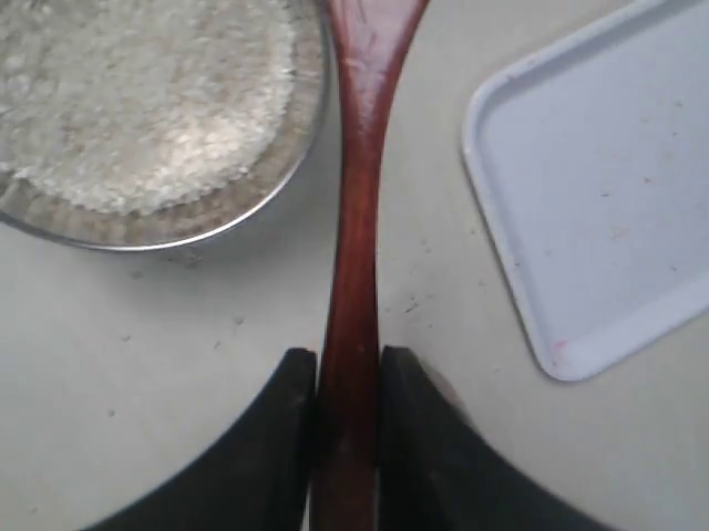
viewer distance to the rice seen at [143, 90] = 19.5 cm
